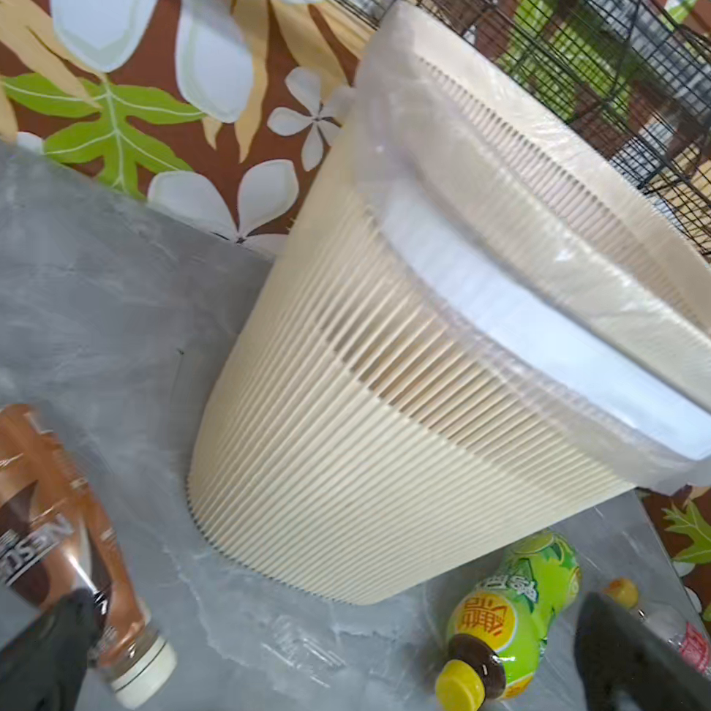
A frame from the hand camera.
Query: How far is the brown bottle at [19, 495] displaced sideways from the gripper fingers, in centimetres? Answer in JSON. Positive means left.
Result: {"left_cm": 15.7}
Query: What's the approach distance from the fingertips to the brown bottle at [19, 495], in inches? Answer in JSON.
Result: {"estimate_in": 5.0}
